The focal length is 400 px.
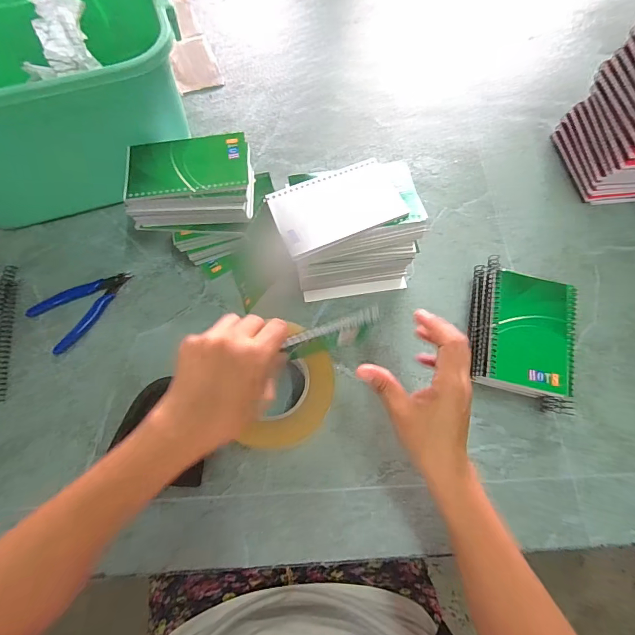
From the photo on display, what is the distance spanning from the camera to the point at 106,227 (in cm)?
55.0

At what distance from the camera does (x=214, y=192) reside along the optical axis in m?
0.430

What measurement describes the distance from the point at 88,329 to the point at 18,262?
15.3cm

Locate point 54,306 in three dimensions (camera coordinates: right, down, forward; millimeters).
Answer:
(-324, -14, 488)

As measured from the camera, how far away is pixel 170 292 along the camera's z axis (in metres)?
0.505

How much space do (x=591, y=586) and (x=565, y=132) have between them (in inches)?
53.94

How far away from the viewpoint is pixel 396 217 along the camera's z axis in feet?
1.314

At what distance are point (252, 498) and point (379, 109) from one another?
23.24 inches

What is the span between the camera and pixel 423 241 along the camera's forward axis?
54.1 cm

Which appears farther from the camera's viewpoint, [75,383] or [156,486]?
[75,383]

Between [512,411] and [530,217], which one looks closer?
[512,411]

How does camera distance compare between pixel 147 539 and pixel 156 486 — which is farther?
pixel 147 539

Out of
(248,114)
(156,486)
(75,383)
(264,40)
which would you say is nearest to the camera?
(156,486)

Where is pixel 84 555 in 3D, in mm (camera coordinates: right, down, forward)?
(-161, 165, 274)

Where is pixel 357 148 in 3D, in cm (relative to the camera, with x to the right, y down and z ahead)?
(6.0, -25.6, 59.8)

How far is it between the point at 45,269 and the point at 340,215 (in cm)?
40.6

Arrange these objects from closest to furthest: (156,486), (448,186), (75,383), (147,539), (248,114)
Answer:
1. (156,486)
2. (147,539)
3. (75,383)
4. (448,186)
5. (248,114)

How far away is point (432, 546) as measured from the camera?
0.399 metres

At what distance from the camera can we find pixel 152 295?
0.505 metres

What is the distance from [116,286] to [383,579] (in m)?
0.509

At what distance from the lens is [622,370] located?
0.469m

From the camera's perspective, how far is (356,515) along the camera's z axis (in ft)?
1.327

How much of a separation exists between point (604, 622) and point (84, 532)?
1.610m
